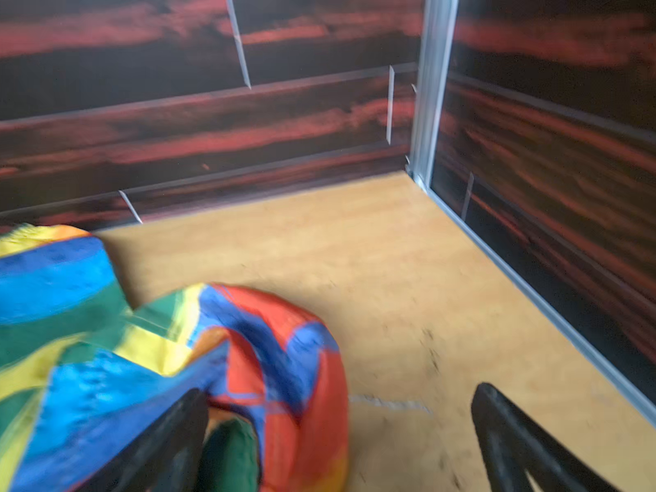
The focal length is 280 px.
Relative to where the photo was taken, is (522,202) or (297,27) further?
(297,27)

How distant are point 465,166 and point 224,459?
43.7 centimetres

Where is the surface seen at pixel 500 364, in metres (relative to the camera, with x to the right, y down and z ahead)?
(0.147, 0.094, 0.230)

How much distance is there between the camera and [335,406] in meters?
0.174

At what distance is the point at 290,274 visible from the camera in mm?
330

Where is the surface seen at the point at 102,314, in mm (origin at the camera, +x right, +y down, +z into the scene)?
(-229, 65, 287)

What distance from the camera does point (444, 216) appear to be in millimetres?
387

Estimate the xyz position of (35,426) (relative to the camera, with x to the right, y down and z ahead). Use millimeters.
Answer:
(-185, 107, 182)

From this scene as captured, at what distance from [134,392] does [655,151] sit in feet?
1.395

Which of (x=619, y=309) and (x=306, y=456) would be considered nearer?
(x=306, y=456)

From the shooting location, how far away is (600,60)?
221mm

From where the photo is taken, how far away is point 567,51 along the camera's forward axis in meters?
0.244

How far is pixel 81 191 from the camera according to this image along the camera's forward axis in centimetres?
42.7

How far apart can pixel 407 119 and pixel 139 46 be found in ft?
1.311

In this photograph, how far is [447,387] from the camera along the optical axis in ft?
0.724

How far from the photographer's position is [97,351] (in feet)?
0.702

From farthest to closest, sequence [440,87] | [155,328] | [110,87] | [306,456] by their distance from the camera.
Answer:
[440,87]
[110,87]
[155,328]
[306,456]

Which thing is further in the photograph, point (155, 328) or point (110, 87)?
point (110, 87)

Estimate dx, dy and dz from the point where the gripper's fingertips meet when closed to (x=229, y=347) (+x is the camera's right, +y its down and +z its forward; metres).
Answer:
(-0.068, 0.014, 0.093)

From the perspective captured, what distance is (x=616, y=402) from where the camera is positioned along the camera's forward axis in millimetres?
201

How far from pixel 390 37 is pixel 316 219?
0.276 metres

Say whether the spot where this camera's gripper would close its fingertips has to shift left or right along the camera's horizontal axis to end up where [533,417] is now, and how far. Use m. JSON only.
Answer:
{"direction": "right", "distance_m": 0.150}

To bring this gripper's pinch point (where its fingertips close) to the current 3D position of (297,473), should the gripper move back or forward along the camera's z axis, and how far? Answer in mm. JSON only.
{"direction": "forward", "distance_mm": 64}

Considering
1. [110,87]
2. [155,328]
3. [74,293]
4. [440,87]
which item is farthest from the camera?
[440,87]

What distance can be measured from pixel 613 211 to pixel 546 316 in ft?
0.339

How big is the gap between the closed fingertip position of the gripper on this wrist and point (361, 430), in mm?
137

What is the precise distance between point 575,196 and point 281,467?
1.099 ft
